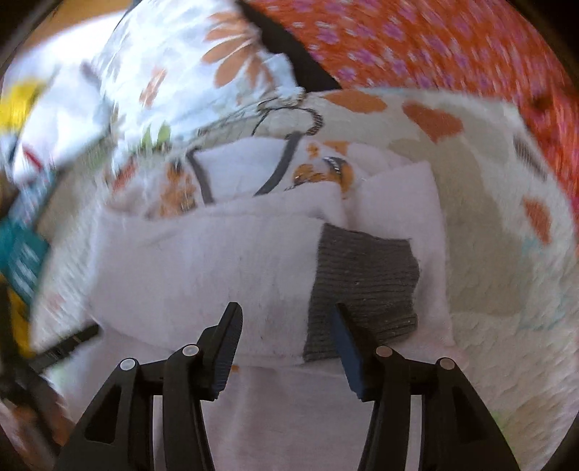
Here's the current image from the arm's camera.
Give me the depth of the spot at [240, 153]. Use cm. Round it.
Roughly 23cm
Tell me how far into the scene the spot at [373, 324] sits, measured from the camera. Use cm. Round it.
Roughly 12cm
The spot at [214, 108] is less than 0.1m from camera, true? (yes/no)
No
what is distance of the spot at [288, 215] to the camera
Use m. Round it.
Roughly 0.16m
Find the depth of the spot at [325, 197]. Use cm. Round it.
Roughly 15cm
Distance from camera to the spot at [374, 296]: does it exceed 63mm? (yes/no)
Yes
